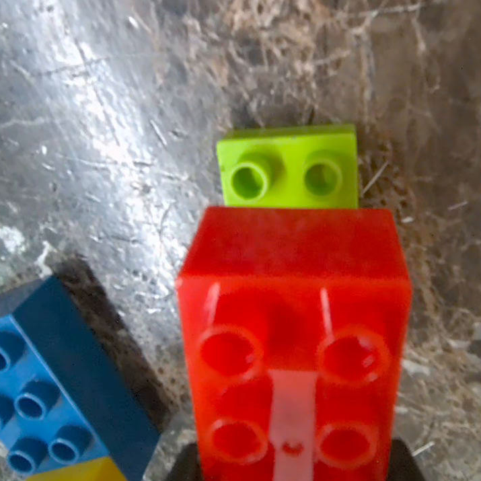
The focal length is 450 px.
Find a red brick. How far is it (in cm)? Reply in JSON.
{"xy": [289, 297], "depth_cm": 6.3}
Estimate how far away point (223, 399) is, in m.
0.070
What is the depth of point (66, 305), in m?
0.134
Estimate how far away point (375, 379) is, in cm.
6.8
